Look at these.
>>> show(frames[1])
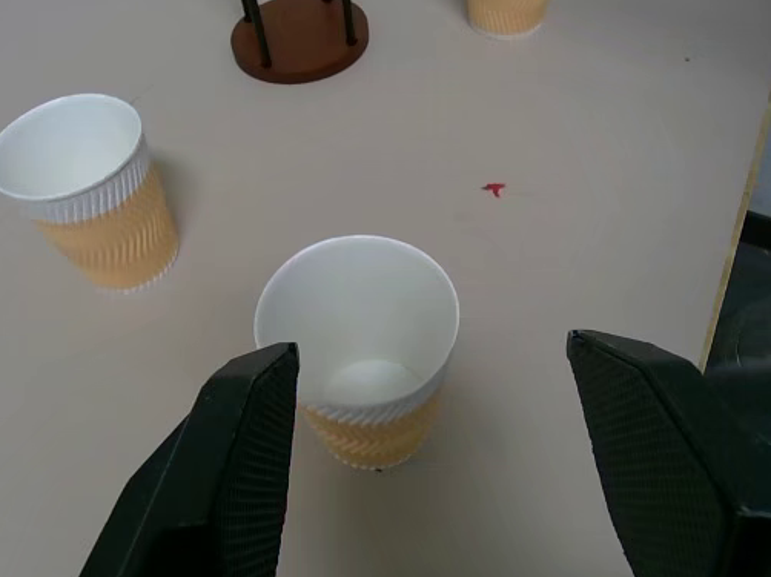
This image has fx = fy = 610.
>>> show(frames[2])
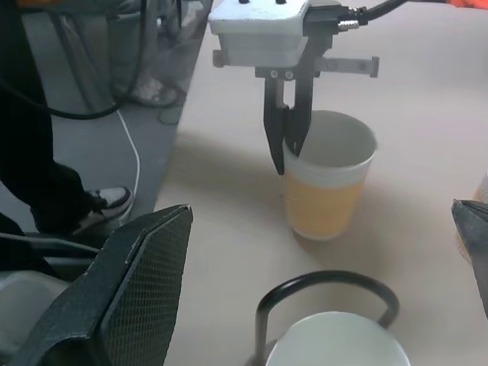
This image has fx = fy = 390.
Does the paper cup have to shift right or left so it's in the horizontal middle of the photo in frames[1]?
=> right
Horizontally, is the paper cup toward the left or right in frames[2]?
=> right
